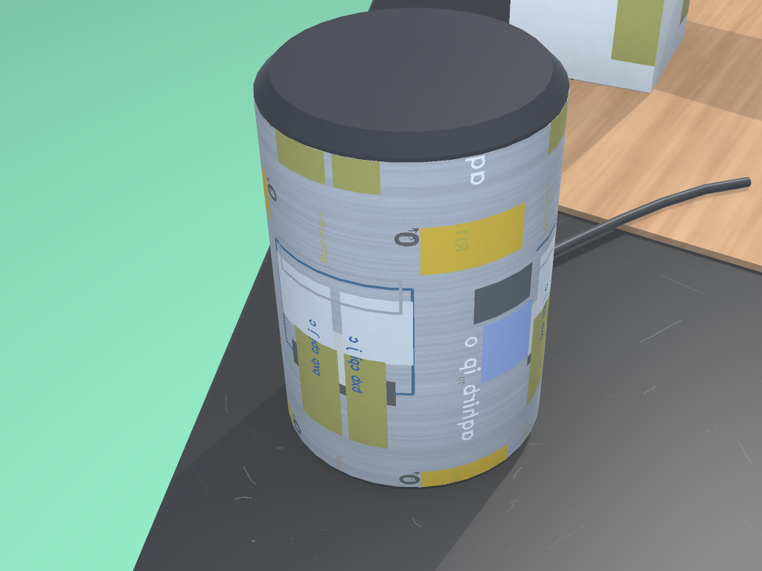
- camera range to the can at (412, 237) (centimetres): 22.1
- the surface at (148, 520) camera depth (centimetres): 103.4
- depth reading for the surface at (251, 102) (centimetres): 176.2
- foreground pick, the surface at (501, 10) vs the surface at (395, 395): surface at (395, 395)
- camera range to the surface at (98, 216) (centimetres): 148.5
- distance from the surface at (148, 520) to the can at (412, 237) (centimetres): 88.4
- the surface at (501, 10) → the surface at (98, 216) length (centimetres): 106.2
